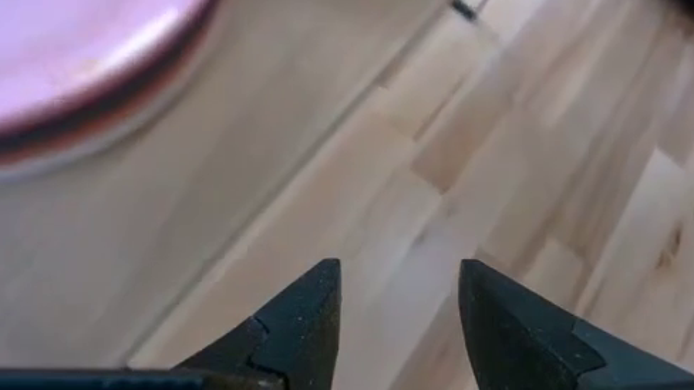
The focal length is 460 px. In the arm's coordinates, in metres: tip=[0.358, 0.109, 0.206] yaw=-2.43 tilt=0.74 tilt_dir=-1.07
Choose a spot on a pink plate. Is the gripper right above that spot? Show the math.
Pink plate: pixel (43, 16)
Going straight down, the gripper lands at: (319, 347)
Offset right in the image ~ -0.116 m
Offset up in the image ~ 0.096 m
Image right, in the arm's axes = (cos(yaw), sin(yaw)) = (cos(-2.43), sin(-2.43)) = (-0.757, -0.653)
Image up, in the arm's axes = (-sin(yaw), cos(yaw)) = (0.653, -0.757)
Move = offset right * image right + offset up * image up = -0.116 * (-0.757, -0.653) + 0.096 * (0.653, -0.757) = (0.151, 0.003) m
New position = tip + move = (0.358, 0.109) + (0.151, 0.003) = (0.509, 0.112) m
Length of the move = sqrt(0.151**2 + 0.003**2) = 0.151 m
Lined up (within 0.02 m)? 0.151 >= 0.02, so no
